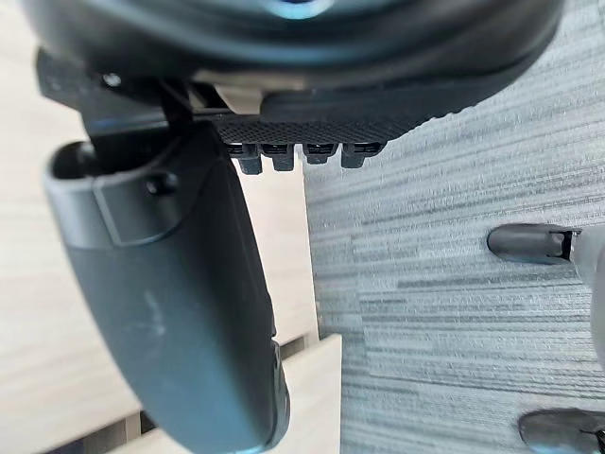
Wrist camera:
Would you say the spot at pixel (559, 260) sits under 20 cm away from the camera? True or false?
False.
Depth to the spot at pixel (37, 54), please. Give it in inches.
The distance between the lens and the spot at pixel (37, 54) is 1.8 in.
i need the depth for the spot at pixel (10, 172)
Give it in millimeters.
In this image, the depth of the spot at pixel (10, 172) is roughly 270 mm.
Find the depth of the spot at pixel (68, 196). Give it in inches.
In camera coordinates, the spot at pixel (68, 196) has a depth of 1.7 in.
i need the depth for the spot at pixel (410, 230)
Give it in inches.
Measured from the camera, the spot at pixel (410, 230) is 23.8 in away.
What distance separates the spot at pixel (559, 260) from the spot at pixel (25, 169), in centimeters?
Straight-line distance, the spot at pixel (559, 260) to the spot at pixel (25, 169): 71.8 cm.
